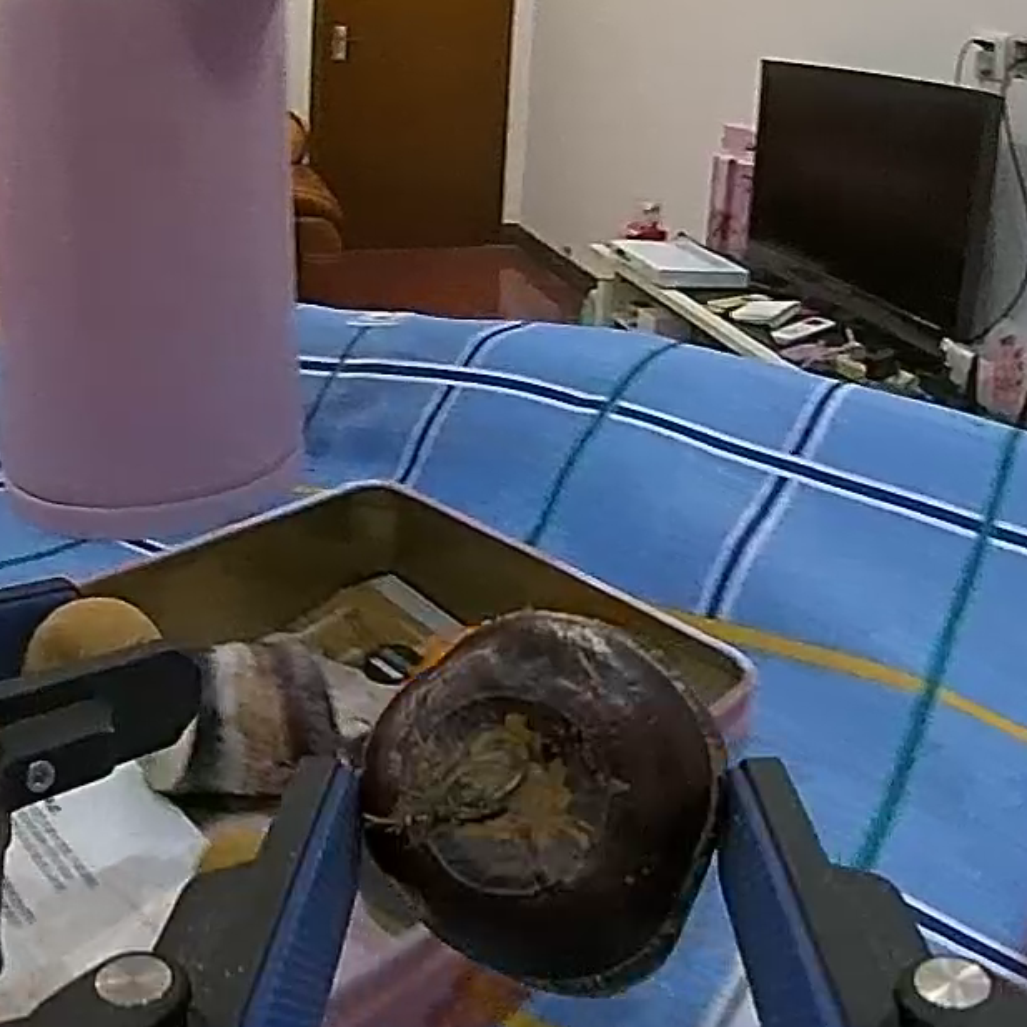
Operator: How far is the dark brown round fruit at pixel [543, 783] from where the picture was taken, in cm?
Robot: 11.1 cm
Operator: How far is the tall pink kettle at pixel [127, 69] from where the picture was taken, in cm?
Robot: 31.5 cm
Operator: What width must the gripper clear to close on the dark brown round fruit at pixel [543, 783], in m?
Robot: 0.042 m
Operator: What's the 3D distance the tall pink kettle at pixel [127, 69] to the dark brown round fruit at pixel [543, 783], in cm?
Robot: 31.2 cm
